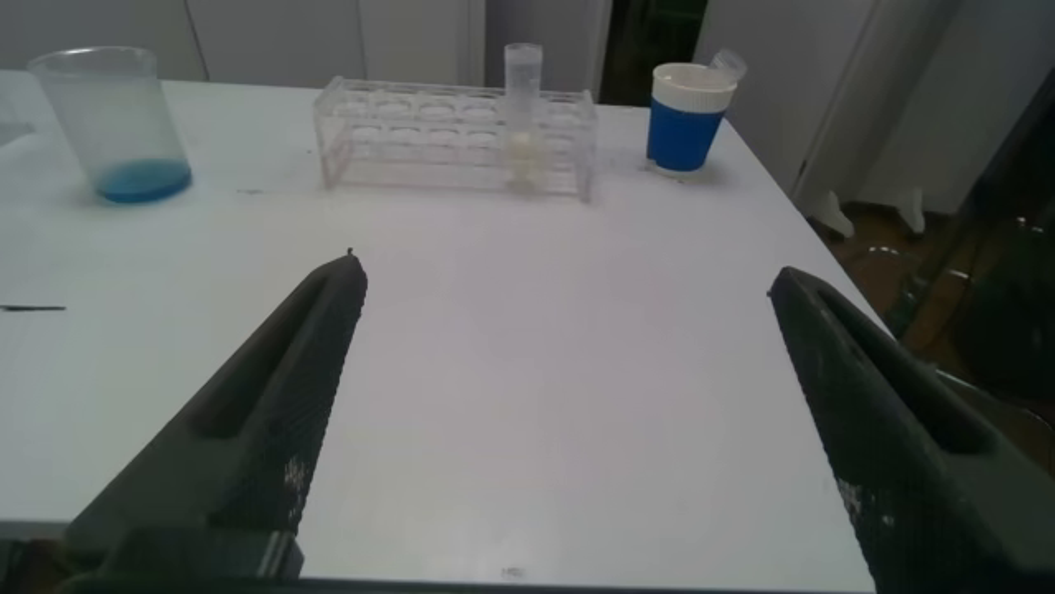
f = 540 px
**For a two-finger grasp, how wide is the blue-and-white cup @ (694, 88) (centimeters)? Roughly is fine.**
Something like 7 centimeters.

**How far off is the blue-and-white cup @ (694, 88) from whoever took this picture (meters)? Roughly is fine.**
Estimated at 0.51 meters.

